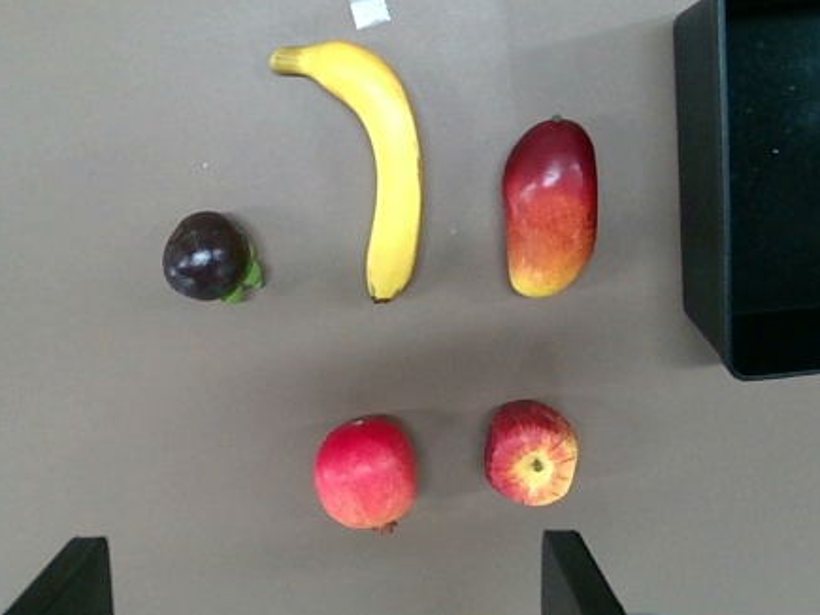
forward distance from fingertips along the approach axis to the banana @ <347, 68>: 33 centimetres
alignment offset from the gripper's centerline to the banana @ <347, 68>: left: 1 centimetre, up: 17 centimetres
